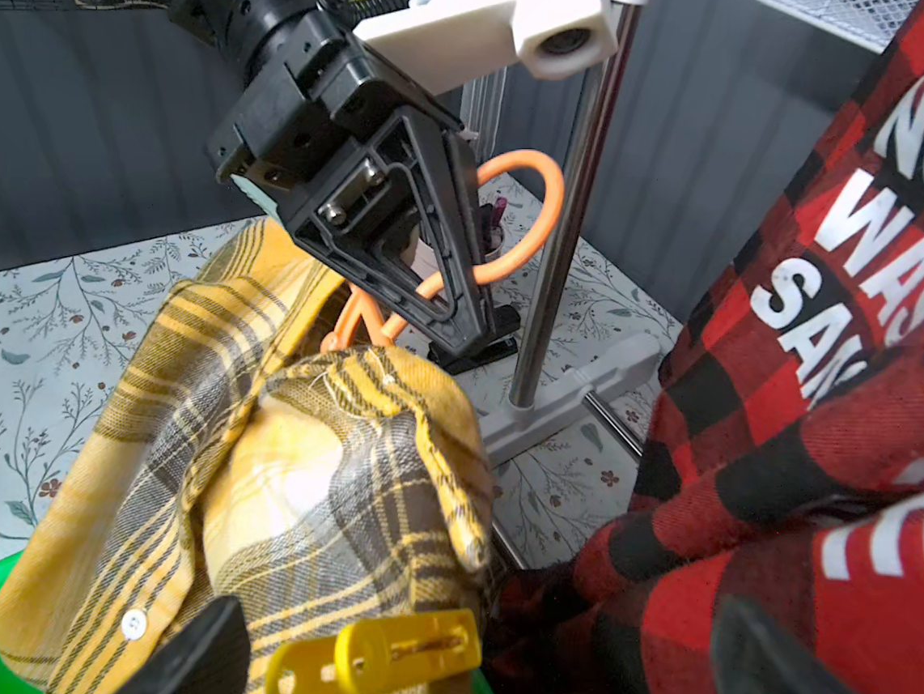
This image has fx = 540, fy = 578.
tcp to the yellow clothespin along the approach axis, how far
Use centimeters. About 0.5 cm
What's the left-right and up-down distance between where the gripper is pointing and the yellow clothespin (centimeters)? Left: 2.2 cm, then down: 1.5 cm
